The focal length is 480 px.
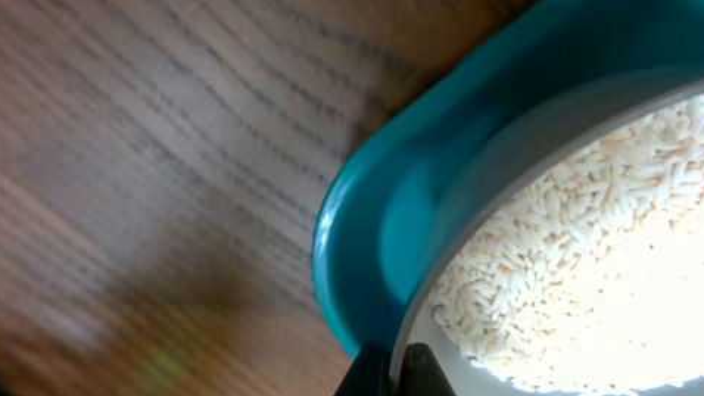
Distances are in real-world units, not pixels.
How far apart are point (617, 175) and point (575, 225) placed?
1.4cm

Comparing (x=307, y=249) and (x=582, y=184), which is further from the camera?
(x=307, y=249)

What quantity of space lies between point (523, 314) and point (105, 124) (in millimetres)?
112

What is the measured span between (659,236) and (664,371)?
1.64 inches

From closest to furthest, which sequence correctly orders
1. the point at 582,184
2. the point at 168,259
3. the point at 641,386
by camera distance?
the point at 582,184, the point at 641,386, the point at 168,259

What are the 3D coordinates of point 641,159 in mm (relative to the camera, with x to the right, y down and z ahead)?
(58, -8, 90)

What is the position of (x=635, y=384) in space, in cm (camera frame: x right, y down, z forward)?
(7.3, 4.8, 11.7)

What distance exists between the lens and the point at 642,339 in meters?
0.111

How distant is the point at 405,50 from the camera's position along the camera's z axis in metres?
0.103

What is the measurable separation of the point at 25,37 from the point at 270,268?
80 mm

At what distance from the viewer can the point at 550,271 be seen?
105mm

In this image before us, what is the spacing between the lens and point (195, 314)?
0.151 meters

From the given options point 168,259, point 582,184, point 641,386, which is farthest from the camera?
point 168,259

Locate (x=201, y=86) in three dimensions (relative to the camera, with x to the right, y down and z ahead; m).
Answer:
(-0.035, -0.026, 0.114)

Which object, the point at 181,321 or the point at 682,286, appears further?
the point at 181,321

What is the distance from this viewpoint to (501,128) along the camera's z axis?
103mm

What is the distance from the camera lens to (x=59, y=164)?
0.131 metres

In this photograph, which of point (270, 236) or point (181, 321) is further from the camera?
point (181, 321)

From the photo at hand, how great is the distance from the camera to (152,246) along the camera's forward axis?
0.460ft

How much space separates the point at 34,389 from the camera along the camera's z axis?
0.589 feet

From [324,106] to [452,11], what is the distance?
0.117ft

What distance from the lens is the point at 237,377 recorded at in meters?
0.163
